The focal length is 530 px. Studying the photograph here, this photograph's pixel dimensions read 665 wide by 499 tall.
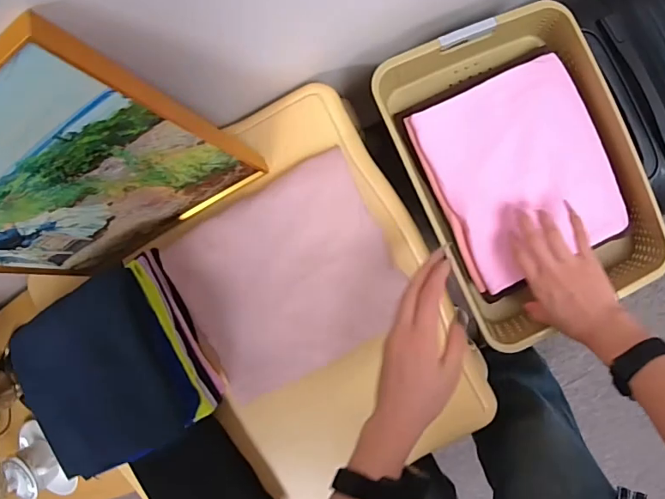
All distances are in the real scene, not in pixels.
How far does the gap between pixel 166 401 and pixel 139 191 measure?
0.228 meters

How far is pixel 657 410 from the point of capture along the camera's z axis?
14.24 inches

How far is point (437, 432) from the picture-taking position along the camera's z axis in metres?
0.638

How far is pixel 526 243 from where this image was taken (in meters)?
0.523

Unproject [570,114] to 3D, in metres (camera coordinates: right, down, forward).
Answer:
(0.277, -0.163, 0.567)

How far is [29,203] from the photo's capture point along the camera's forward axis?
0.443 metres

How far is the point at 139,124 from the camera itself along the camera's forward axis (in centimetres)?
41.4

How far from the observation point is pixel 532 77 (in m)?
0.569

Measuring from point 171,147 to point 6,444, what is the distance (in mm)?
840

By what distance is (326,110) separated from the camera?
62.8 centimetres

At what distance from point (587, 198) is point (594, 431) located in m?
0.894

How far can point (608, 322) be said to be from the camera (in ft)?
1.469

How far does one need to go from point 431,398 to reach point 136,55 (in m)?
0.393

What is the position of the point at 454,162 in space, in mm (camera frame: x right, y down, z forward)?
(137, -100, 587)

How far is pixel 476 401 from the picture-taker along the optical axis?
631 mm

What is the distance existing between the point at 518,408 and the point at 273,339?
45.8cm

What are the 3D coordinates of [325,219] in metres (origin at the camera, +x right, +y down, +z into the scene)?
(-0.009, -0.035, 0.617)

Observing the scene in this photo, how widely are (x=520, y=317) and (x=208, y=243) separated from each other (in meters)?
0.406
